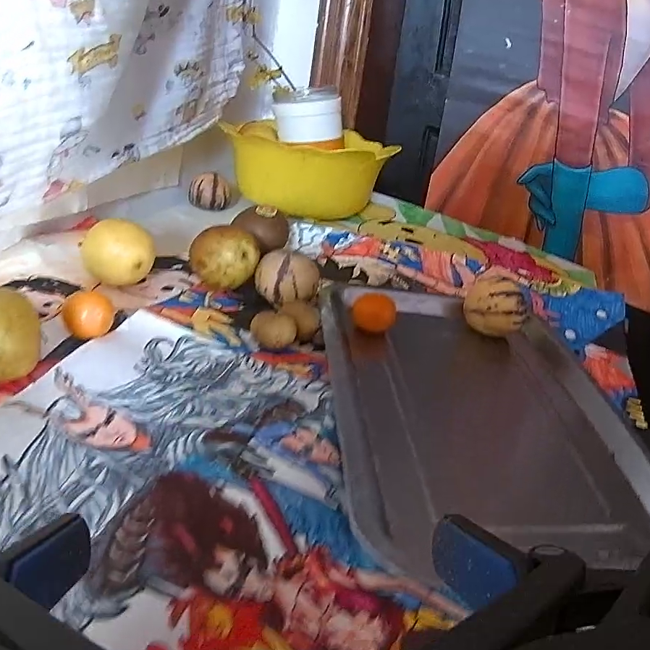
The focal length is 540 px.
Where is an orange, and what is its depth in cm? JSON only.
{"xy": [90, 315], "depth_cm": 32.3}
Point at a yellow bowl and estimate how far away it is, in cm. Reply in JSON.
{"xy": [294, 178], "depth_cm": 57.1}
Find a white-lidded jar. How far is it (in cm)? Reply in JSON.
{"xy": [307, 116], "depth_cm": 55.5}
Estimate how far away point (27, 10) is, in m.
0.266
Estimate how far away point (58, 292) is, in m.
0.395
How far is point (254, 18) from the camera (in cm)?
59.7
